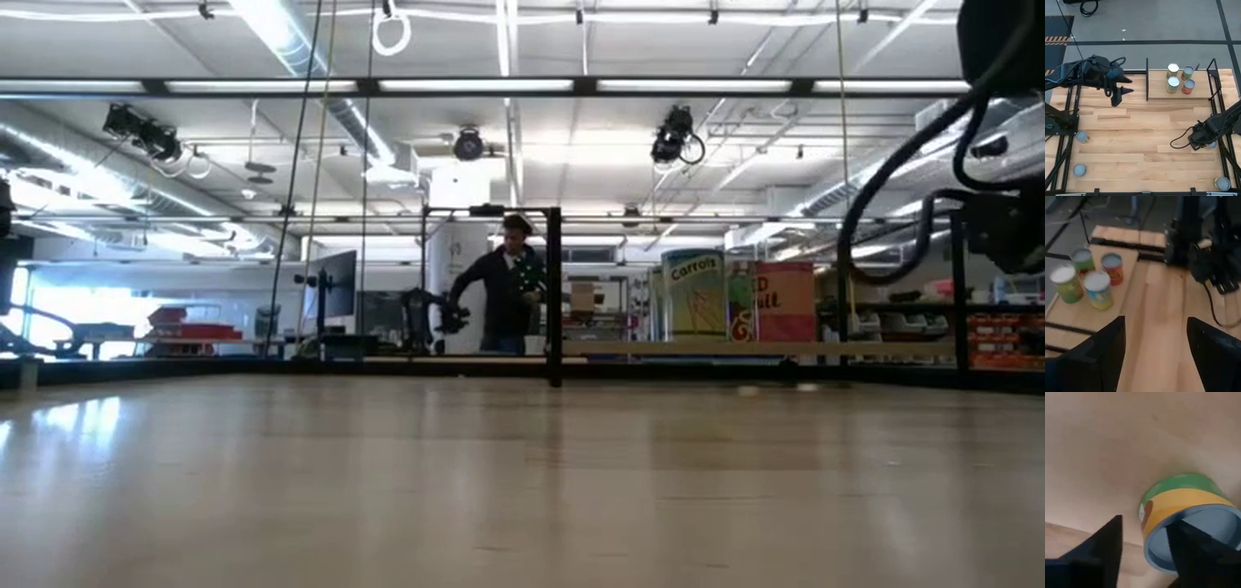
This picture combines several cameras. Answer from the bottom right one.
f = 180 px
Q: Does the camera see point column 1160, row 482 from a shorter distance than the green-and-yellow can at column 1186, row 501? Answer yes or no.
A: no
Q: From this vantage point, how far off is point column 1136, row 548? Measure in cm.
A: Close to 15.7 centimeters.
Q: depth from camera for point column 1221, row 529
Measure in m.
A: It's about 0.111 meters away.
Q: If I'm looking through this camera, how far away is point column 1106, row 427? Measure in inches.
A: Point column 1106, row 427 sits about 3.9 inches away.
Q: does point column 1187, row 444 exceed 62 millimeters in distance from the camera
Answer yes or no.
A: yes
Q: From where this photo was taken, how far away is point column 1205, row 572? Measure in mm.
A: That's 66 millimeters.
